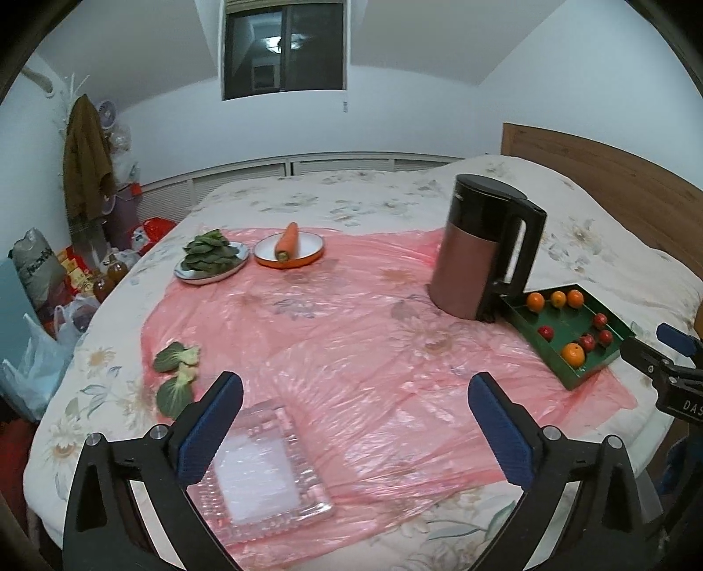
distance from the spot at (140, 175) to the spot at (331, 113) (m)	1.62
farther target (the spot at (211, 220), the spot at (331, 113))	spot at (331, 113)
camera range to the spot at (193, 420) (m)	0.07
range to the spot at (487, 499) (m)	0.18
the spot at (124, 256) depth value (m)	1.24
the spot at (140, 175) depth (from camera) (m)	1.52
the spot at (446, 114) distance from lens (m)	1.79
